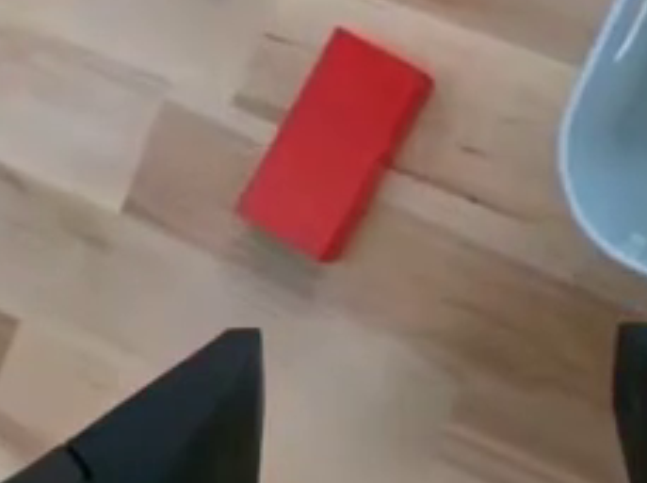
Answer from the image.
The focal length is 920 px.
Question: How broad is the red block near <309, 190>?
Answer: 31 mm.

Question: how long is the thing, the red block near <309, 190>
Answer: 59 mm.

